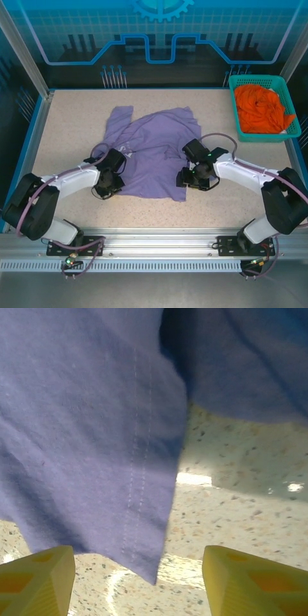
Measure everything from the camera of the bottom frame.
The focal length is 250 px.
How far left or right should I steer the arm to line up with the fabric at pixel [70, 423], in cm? 3.4 cm left
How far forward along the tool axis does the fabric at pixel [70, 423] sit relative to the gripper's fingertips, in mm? 55 mm
